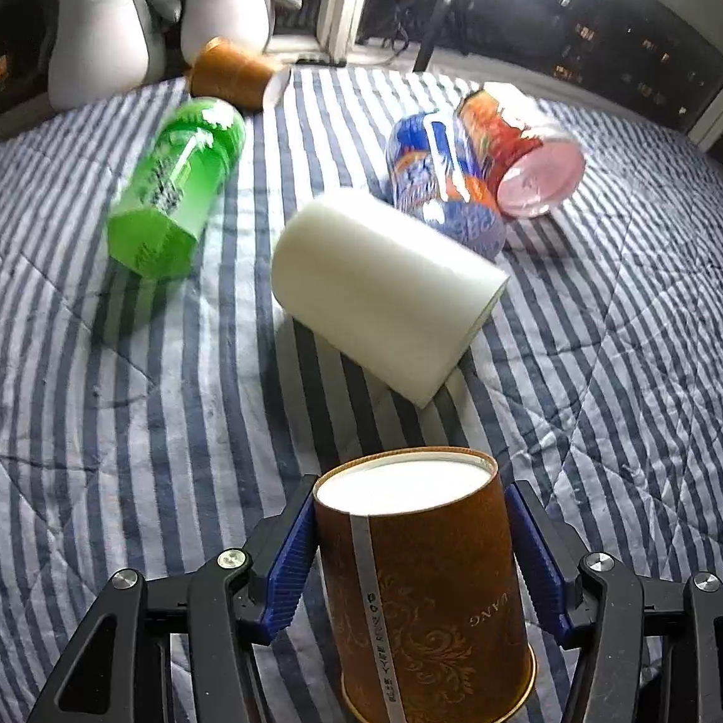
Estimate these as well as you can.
After exchanging the two side halves of this picture, would the right half contain the green bottle @ (158, 219)? yes
Would a hand coming straight in from the right edge of the frame pass the white cup's horizontal position before reaching the green bottle @ (158, 219)'s? yes
